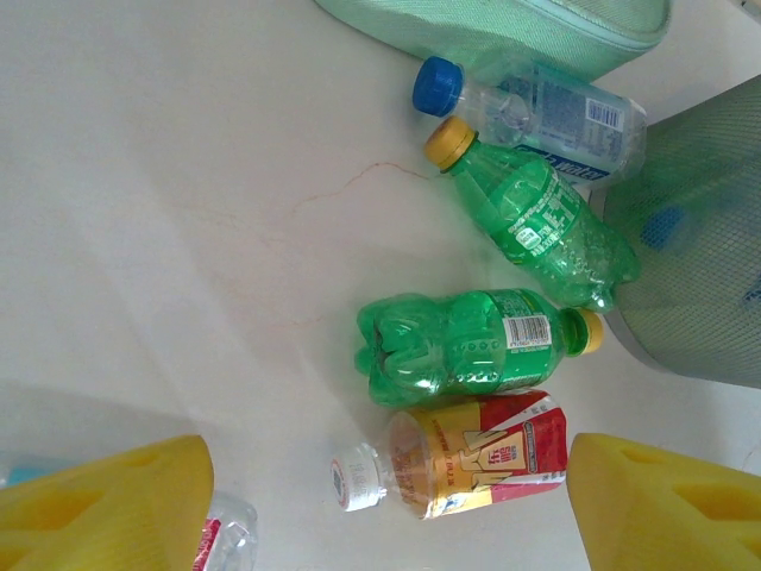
### On a crowded shelf, which would be easier to squeeze into a gap, the green bottle at (473, 342) or the blue cap at (436, 89)?
The blue cap

### Which would need the smaller protective sleeve, the green bottle at (473, 342) or the blue cap at (436, 89)?
The blue cap

